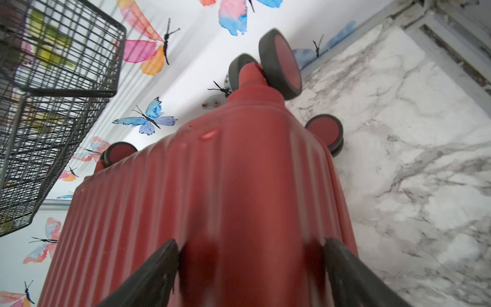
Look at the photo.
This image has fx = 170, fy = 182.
how much sideways and how much vertical for the gripper to target the suitcase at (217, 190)
In inches, please. Number only. Use signs: + is left and up. -> (0.6, 1.2)
Give the along-axis distance from the fingertip plane to the suitcase. In inches, please. Number only. -> 0.4
